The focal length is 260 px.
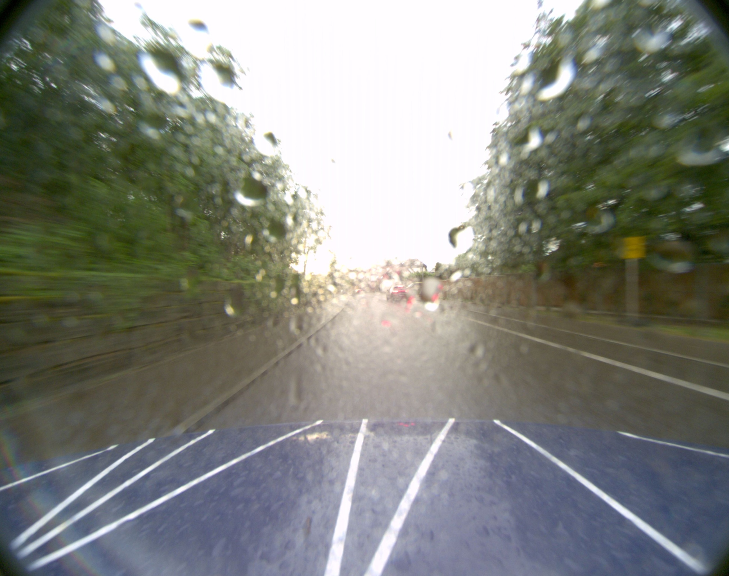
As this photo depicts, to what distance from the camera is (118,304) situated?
191 inches

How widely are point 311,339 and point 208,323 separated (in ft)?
9.63

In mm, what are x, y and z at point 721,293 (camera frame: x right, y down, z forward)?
(10919, 77, 7855)

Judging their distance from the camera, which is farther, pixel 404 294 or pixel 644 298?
pixel 404 294

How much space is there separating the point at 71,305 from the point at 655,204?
13.9 metres

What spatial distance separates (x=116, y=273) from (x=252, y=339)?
146 inches

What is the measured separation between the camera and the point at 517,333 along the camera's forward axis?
13961 mm

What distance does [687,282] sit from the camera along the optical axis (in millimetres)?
8413

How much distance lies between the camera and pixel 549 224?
10659 millimetres

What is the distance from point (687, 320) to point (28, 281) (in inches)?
647

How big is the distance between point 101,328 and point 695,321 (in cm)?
1579

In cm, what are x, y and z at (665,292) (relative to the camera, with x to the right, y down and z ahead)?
(1036, 7, 886)

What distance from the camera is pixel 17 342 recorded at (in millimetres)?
3416

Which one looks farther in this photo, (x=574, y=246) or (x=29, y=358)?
(x=574, y=246)

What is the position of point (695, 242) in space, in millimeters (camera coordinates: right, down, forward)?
(13643, -2001, 10585)

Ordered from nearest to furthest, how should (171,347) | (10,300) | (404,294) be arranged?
1. (10,300)
2. (171,347)
3. (404,294)

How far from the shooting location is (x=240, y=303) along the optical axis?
30.8 ft

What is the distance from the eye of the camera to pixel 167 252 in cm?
723

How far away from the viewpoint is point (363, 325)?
440 inches

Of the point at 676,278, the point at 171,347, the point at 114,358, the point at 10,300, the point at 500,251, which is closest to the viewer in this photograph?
the point at 10,300

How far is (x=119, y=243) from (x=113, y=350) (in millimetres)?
2771

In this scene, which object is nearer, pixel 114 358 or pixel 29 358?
pixel 29 358

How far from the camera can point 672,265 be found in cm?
860
